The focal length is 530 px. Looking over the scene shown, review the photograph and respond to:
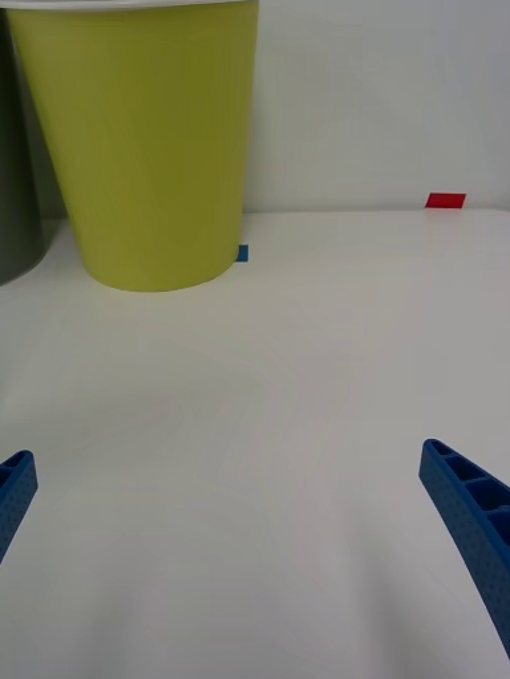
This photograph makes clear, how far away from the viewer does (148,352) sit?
0.395m

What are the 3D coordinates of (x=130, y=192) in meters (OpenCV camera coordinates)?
(-0.098, -0.116, 0.401)

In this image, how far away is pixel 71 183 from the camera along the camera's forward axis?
0.419 meters

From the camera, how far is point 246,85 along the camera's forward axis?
397mm

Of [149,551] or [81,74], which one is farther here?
[81,74]

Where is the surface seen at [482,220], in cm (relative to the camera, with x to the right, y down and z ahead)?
(25.8, -13.6, 59.9)

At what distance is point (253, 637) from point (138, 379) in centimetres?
18.8

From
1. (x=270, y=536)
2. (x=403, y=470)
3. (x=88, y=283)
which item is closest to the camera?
(x=270, y=536)

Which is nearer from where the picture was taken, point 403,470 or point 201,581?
point 201,581

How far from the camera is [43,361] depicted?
1.261 feet

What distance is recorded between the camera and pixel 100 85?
34.5 centimetres

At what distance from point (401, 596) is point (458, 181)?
1.642 ft

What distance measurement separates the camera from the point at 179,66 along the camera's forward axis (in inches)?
13.57

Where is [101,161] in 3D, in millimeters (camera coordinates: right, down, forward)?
(-117, -136, 385)

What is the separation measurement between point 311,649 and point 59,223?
0.520 meters

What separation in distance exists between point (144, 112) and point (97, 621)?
1.030 ft

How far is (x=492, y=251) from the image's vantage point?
21.22 inches

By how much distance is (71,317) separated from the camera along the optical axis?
434 millimetres

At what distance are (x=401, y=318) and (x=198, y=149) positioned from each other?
213 millimetres

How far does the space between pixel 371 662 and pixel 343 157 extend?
19.64 inches

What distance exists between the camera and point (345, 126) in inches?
22.22

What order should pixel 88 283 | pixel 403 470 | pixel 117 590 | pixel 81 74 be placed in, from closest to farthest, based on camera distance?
pixel 117 590
pixel 403 470
pixel 81 74
pixel 88 283

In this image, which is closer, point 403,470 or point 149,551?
point 149,551
